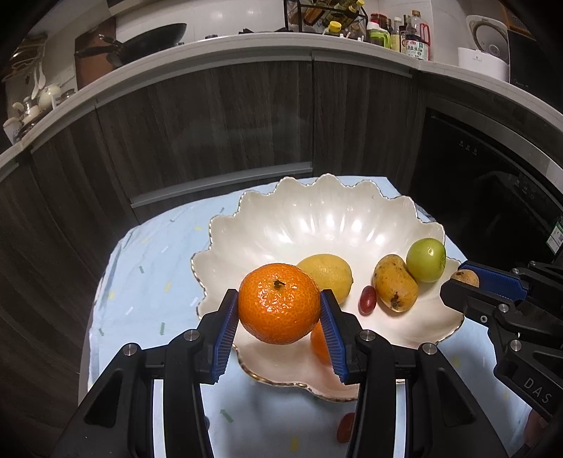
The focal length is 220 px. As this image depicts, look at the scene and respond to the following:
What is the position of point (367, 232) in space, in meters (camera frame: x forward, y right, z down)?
(0.285, 0.124, -0.010)

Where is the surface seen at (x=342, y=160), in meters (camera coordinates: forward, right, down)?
(0.632, 0.201, -0.249)

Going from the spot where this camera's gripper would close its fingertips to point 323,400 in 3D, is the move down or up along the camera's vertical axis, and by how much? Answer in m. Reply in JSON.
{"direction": "down", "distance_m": 0.110}

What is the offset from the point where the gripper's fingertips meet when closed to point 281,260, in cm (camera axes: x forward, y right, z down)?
(14.5, 0.4, -0.8)

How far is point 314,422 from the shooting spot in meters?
0.14

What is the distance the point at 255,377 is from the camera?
11.8cm

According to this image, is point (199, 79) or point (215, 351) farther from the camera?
point (199, 79)

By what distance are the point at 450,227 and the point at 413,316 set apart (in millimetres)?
563

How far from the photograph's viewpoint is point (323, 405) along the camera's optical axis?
0.489ft

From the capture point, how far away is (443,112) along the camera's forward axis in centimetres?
42.7

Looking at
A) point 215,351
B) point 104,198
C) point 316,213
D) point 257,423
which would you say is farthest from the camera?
point 104,198

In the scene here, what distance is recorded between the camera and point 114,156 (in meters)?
0.44

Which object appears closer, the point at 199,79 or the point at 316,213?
the point at 316,213

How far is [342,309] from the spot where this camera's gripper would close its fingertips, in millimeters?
116

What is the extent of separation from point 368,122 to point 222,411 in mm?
730

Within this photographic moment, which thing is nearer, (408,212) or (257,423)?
(257,423)

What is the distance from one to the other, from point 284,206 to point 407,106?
61.5cm

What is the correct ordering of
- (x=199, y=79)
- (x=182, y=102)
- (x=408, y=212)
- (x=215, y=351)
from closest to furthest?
1. (x=215, y=351)
2. (x=408, y=212)
3. (x=199, y=79)
4. (x=182, y=102)

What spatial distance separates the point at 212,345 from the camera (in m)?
0.07

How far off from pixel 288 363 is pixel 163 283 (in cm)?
19.1

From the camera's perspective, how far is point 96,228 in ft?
1.84

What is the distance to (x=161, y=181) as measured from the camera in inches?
21.36

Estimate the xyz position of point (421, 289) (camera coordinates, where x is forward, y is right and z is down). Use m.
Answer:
(0.199, 0.158, 0.055)

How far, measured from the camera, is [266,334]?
0.10 m

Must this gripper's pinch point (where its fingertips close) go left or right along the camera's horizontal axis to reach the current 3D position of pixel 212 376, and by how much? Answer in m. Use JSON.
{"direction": "left", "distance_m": 0.023}

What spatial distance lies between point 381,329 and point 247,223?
200 millimetres

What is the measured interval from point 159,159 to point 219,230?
41.7 centimetres
